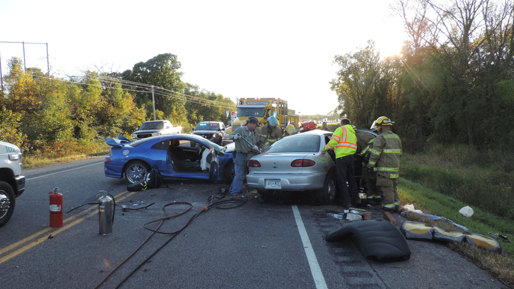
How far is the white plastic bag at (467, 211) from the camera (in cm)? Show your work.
Edges: (460, 208), (472, 215)
Physical size ≈ 32.1 cm
Size in the image = sqrt((472 - 460)^2 + (215 - 208)^2) = 14 px
Focal length ≈ 330 px
Distance from the camera = focal length * physical size / size in the image = 330 * 32.1 / 14 = 756.6 cm
